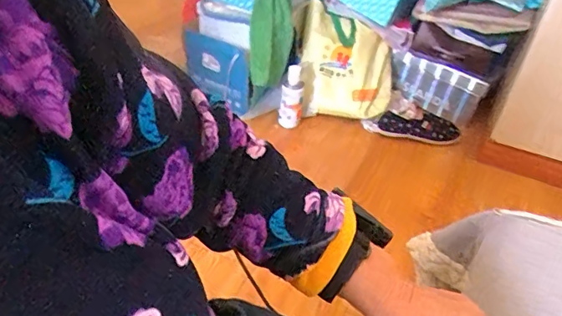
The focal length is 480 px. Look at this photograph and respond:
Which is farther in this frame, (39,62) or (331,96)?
(331,96)

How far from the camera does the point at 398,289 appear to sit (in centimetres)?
38.6

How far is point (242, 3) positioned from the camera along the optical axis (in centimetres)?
134.1

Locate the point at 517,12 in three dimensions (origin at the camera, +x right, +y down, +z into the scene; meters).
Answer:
(0.600, -0.368, 1.208)

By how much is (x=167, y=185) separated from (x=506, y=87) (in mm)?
1348

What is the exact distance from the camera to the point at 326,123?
1.429m

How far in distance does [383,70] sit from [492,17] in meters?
0.371

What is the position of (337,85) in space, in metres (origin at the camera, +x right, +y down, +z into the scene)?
(0.176, -0.225, 1.482)

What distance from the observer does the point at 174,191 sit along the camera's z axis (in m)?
0.296

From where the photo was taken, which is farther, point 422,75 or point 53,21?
point 422,75

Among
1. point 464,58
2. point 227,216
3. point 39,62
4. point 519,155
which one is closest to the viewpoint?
point 39,62

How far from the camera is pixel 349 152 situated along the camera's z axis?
1434 millimetres

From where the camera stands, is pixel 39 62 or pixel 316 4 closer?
pixel 39 62

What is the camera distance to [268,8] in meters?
1.306

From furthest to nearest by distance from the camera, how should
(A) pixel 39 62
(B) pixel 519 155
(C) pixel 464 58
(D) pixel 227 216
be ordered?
1. (C) pixel 464 58
2. (B) pixel 519 155
3. (D) pixel 227 216
4. (A) pixel 39 62

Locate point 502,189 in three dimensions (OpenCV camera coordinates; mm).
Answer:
(630, 89, 1355)

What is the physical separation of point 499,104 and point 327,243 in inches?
50.00

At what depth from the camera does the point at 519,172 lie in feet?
4.302

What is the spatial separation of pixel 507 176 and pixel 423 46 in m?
0.476

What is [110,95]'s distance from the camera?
218 millimetres

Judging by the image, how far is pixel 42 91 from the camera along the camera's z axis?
0.613 feet

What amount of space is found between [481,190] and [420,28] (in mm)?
526

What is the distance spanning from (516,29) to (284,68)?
623 millimetres
